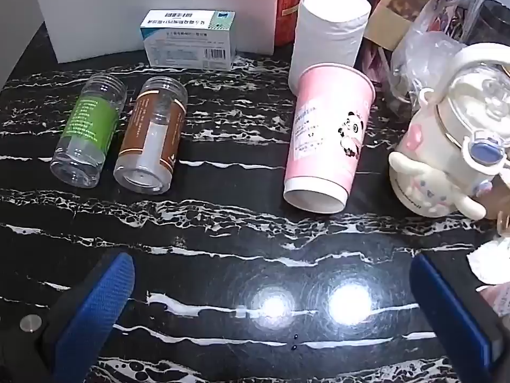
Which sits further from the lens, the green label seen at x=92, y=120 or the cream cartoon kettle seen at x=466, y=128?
the green label
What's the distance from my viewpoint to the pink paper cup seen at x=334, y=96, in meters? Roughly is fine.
0.32 meters
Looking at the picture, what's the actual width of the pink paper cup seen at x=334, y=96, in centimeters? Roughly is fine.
7 centimeters
